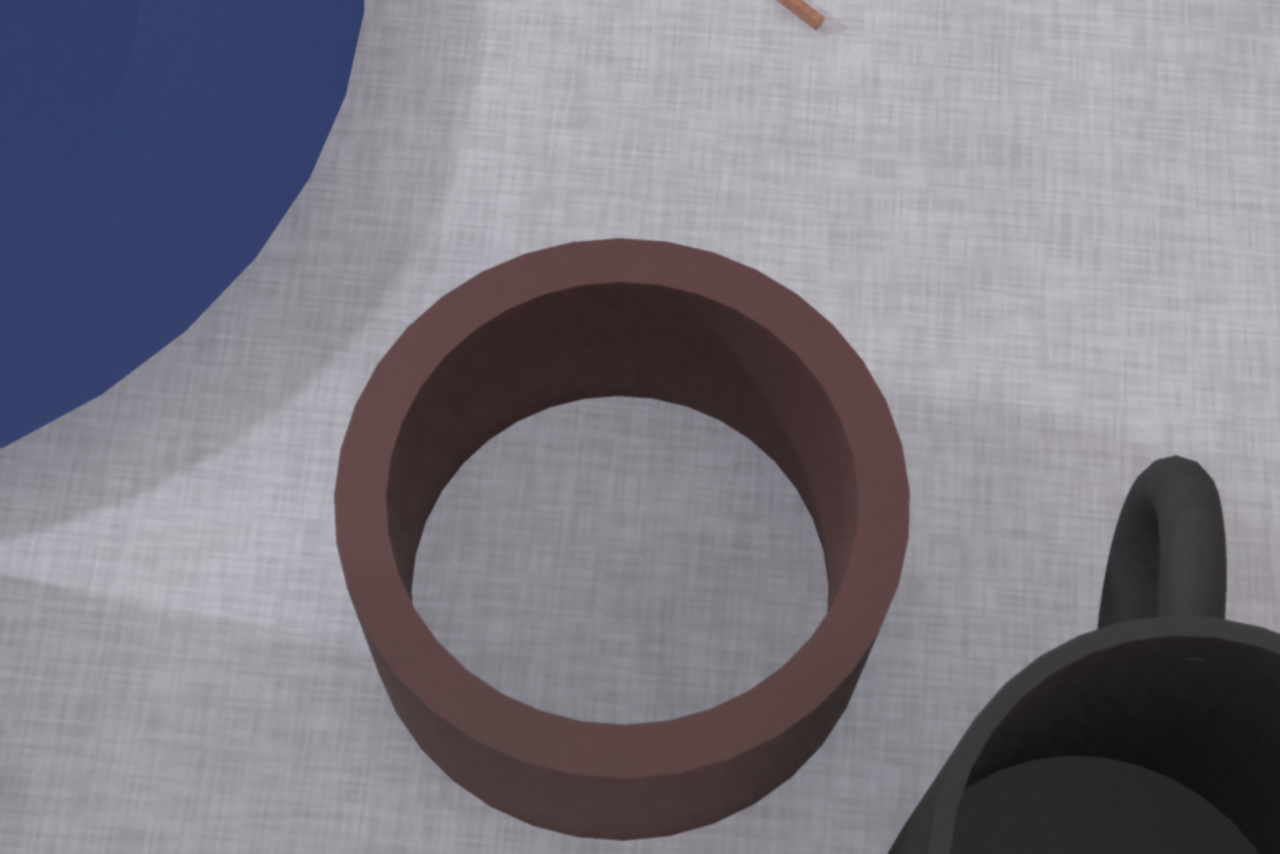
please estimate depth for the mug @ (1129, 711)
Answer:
32.8cm
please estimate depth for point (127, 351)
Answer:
37.2cm
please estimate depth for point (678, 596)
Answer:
37.1cm
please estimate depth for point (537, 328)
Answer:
35.1cm
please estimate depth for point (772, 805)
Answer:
35.6cm
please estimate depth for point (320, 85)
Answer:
39.5cm
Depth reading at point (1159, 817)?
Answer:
35.3cm
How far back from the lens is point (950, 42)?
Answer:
41.8cm
